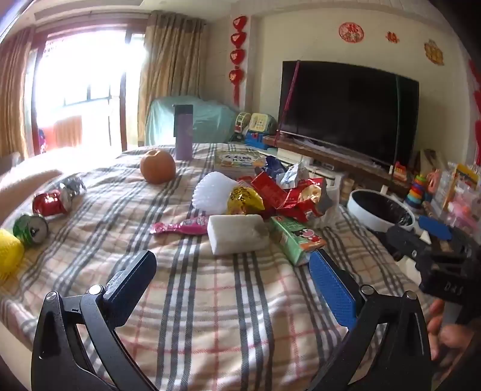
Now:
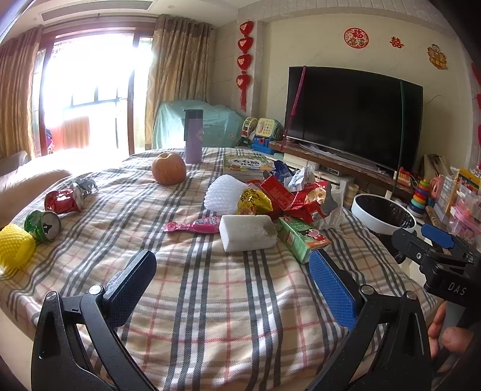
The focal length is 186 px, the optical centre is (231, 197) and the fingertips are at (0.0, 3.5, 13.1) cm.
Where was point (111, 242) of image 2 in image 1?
[97, 245]
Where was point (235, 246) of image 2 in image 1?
[224, 249]
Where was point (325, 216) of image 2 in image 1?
[320, 215]
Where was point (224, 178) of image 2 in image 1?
[213, 175]
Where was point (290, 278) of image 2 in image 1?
[283, 284]
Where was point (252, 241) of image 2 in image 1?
[242, 243]
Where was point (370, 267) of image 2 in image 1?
[368, 268]
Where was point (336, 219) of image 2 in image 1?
[332, 217]
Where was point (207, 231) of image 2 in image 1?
[195, 232]
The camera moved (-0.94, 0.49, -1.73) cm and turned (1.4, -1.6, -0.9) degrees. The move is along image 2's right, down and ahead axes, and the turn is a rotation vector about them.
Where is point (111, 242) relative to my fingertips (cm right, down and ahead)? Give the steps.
Same point in image 1: (97, 245)
Lens distortion: too large to triangulate
Depth ≈ 24.3 cm
Right of the camera ≈ -19.0 cm
Down from the camera ≈ 7.0 cm
From the fingertips = (right, down, depth) - fingertips = (-19.0, 7.0, 24.3) - (0.0, 3.5, 13.1) = (-19.0, 3.5, 11.2) cm
Between the fingers? no
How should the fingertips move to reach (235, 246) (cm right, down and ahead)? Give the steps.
Same point in image 1: (224, 249)
Lens distortion: small
Without the rotation = (224, 249) rotated by (-1.4, 1.6, 0.9) degrees = (228, 254)
Shift in y = 254 - 246 = 8 px, too small to triangulate
Depth ≈ 24.8 cm
Right of the camera ≈ 0.6 cm
Down from the camera ≈ 6.7 cm
From the fingertips = (right, down, depth) - fingertips = (0.6, 6.7, 24.8) - (0.0, 3.5, 13.1) = (0.6, 3.2, 11.7) cm
Between the fingers? no
